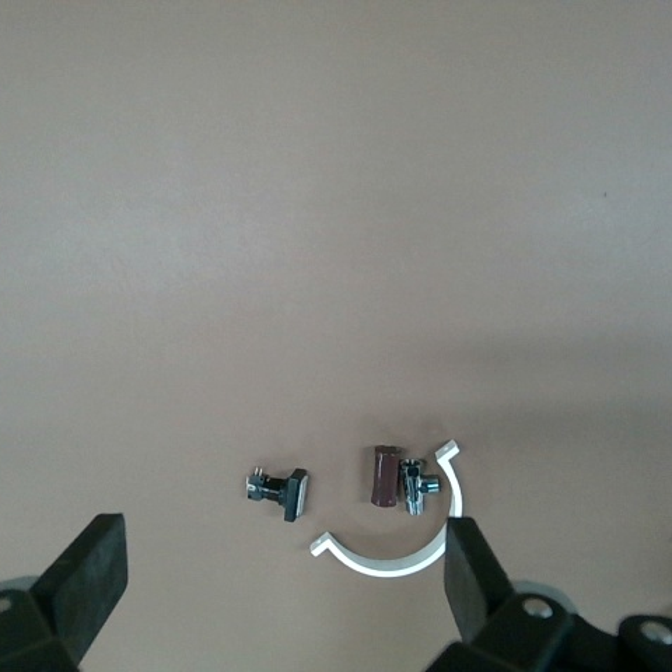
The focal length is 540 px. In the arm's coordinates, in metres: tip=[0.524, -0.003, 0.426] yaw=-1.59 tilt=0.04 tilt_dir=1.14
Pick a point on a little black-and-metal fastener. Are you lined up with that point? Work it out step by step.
Little black-and-metal fastener: pixel (284, 490)
Spot straight below the gripper: (326, 371)
Error right in the picture ~ -0.046 m
Error up in the picture ~ -0.128 m
Picture right, in the arm's axes = (cos(yaw), sin(yaw)) = (cos(-1.59), sin(-1.59)) = (-0.019, -1.000)
Picture up, in the arm's axes = (-sin(yaw), cos(yaw)) = (1.000, -0.019)
Move = error right * picture right + error up * picture up = -0.046 * (-0.019, -1.000) + (-0.128) * (1.000, -0.019) = (-0.127, 0.048) m
Target = tip + move = (0.524, -0.003) + (-0.127, 0.048) = (0.397, 0.045) m
Length of the move = sqrt((-0.127)**2 + 0.048**2) = 0.136 m
Lined up (within 0.02 m)? 0.136 >= 0.02, so no
